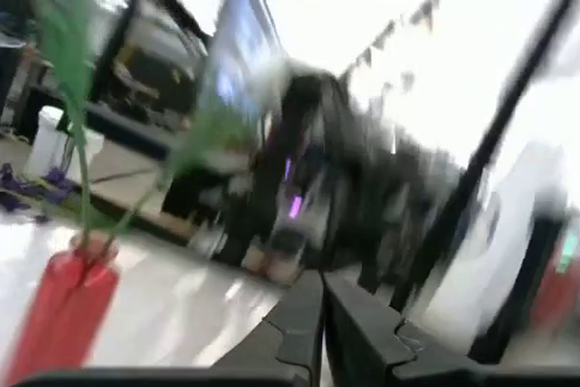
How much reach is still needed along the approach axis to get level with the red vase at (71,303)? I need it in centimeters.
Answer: Close to 15.2 centimeters.
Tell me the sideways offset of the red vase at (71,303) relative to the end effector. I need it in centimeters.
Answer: Close to 17.3 centimeters left.
